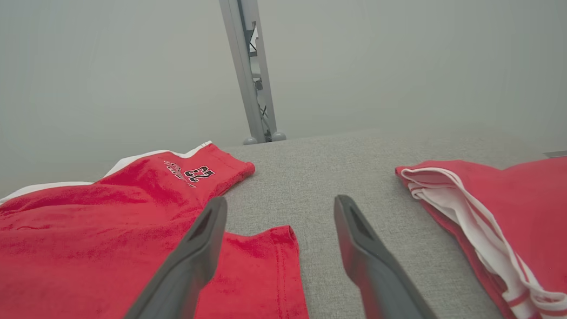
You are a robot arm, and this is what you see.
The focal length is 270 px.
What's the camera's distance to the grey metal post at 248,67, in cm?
60.5
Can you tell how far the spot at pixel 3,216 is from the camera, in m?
0.253
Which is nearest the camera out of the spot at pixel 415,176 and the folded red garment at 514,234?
folded red garment at 514,234
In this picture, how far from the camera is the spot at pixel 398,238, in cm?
22.3
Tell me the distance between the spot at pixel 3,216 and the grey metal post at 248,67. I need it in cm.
48.8
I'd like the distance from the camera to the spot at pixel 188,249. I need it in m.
0.077
